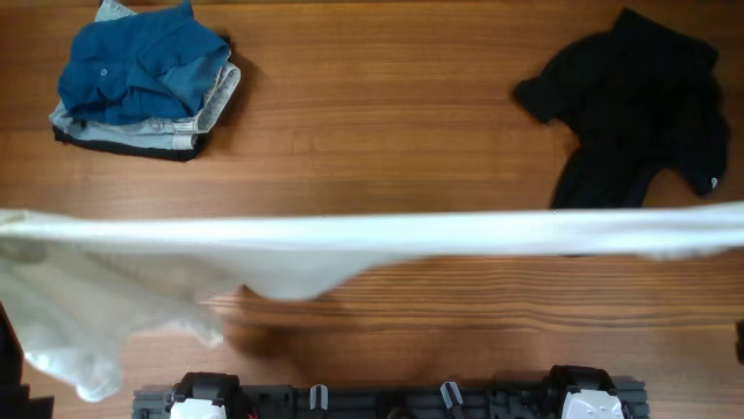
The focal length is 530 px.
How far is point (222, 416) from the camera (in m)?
0.67
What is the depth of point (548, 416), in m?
0.73
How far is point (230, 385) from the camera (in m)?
0.69
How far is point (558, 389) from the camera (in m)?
0.70
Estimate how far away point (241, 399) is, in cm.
71.3
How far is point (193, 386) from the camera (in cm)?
68.6
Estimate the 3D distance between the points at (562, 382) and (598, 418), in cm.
7.6
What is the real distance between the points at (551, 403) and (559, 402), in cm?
1.7
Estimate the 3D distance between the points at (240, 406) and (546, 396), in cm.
41.0
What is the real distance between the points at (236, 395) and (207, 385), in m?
0.04
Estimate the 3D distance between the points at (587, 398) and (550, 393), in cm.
5.6
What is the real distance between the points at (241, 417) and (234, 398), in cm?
3.9
